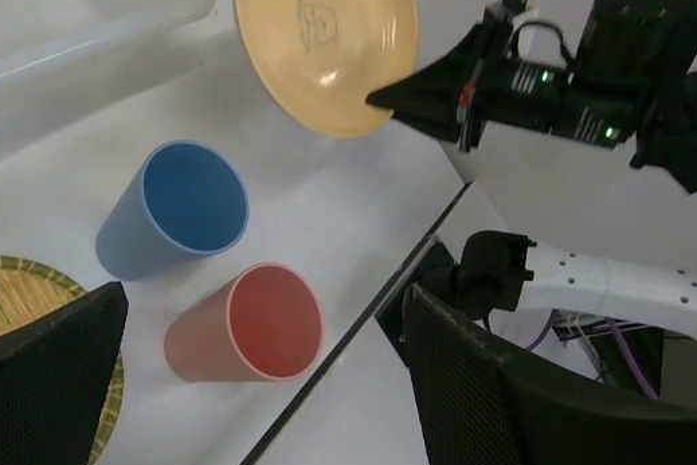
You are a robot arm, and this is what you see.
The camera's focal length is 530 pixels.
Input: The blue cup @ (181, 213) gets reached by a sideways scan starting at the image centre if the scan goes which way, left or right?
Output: Left
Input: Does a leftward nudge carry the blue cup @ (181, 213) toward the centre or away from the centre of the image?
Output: Away from the centre
